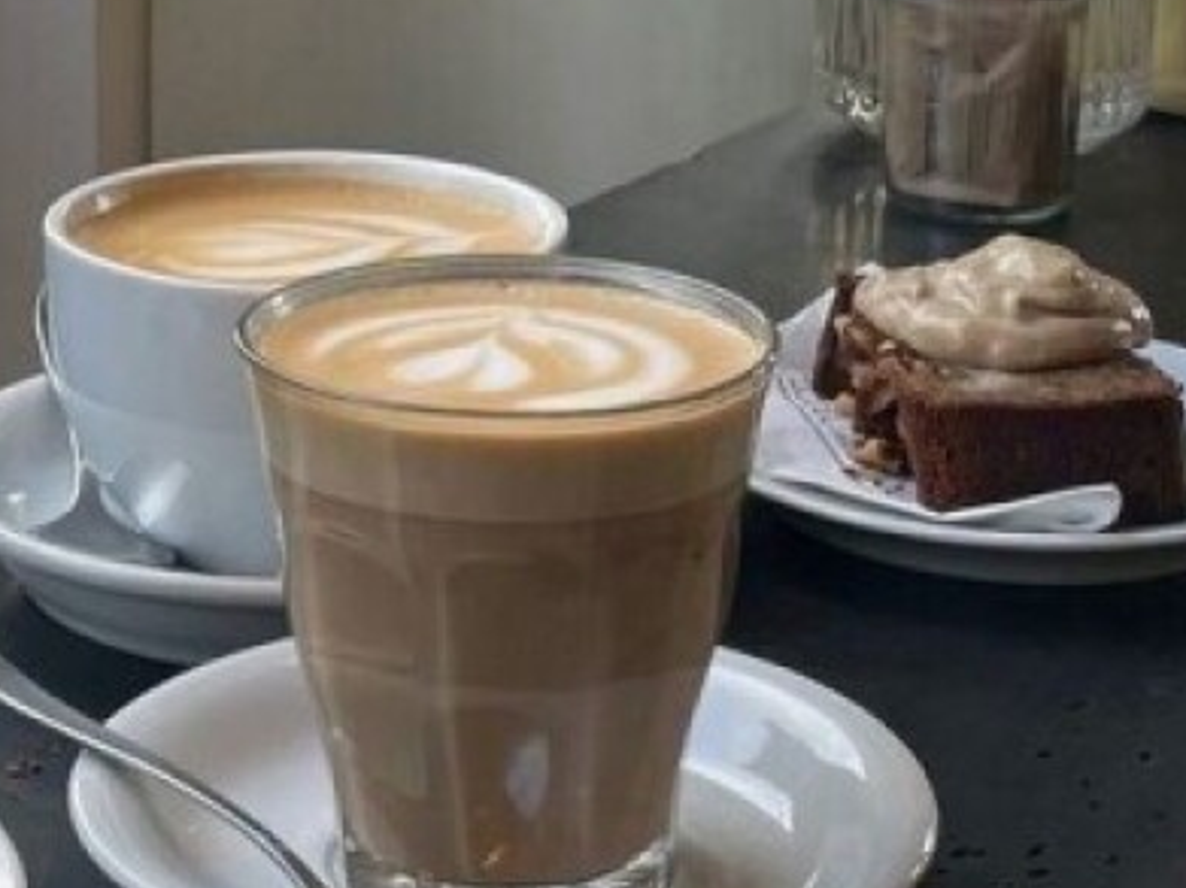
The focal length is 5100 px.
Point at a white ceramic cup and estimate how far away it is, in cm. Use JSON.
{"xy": [192, 362], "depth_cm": 99.6}
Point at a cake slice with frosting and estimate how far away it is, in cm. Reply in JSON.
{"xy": [1005, 380], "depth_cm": 109.4}
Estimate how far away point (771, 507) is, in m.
1.108
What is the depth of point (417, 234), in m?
1.062
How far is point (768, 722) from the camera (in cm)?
93.9
